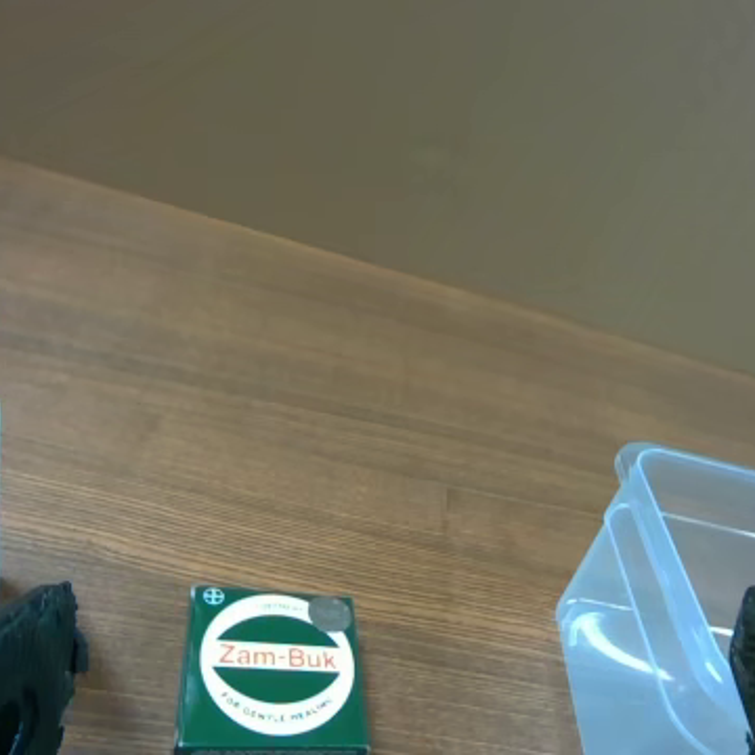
**Give the straight-line distance between the container at <718, 527> and the tool tip. Tell me briefly.**
The container at <718, 527> is 26.8 cm away.

**Could you work out how far sideways the hand has to go to line up with the green Zam-Buk box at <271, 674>? Tell me briefly.**
I'd say 4.9 cm left.

**Up-down offset from the TCP line to the green Zam-Buk box, per the wrist camera? Tell me briefly.**
The green Zam-Buk box is 12.5 cm down.

**how far till the fingertips are even with the green Zam-Buk box
Tell me briefly.**
I'd say 9.7 cm.

